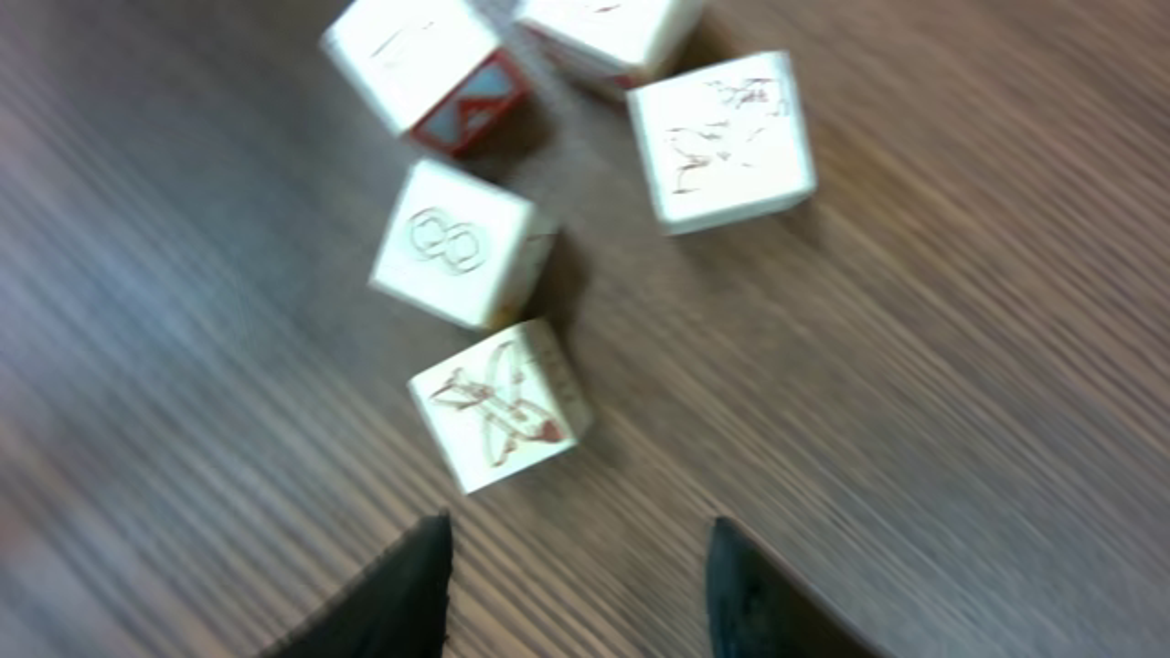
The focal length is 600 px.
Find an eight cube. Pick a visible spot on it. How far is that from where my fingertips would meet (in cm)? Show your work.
Where the fingertips would meet: pixel (578, 544), depth ≈ 9.5 cm
Eight cube: pixel (468, 234), depth ≈ 13.1 cm
Ahead = object depth − fingertip depth = 13.1 − 9.5 = 3.6 cm
Right of the fingertips ≈ -2.4 cm
Down from the fingertips ≈ -5.5 cm
Straight-line distance = √(ahead² + right² + down²) = √(3.6² + (-2.4)² + (-5.5)²) = 7.0 cm
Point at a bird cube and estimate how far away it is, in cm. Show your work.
Position in the image: (717, 116)
Edge pixels: (643, 163), (803, 123)
Size in pixels = √((803 − 643)² + (163 − 123)²) = 165 px
Physical size ≈ 3.3 cm
Distance = focal length × physical size ÷ size in pixels = 600 × 3.3 ÷ 165 = 12.0 cm
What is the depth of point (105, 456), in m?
0.185
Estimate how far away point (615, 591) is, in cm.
16.2
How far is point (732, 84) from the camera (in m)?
0.121
